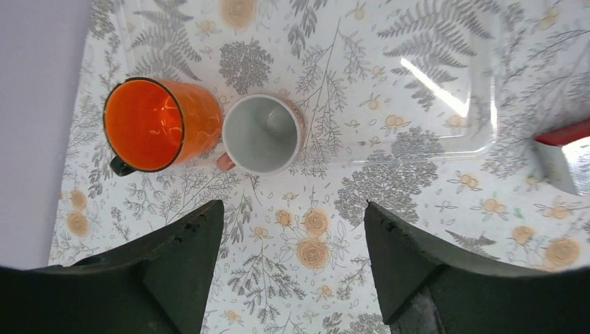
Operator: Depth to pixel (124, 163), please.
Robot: 314 mm
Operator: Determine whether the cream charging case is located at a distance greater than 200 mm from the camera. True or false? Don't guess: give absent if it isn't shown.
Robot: absent
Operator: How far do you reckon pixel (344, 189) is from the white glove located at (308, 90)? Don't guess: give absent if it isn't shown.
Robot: absent
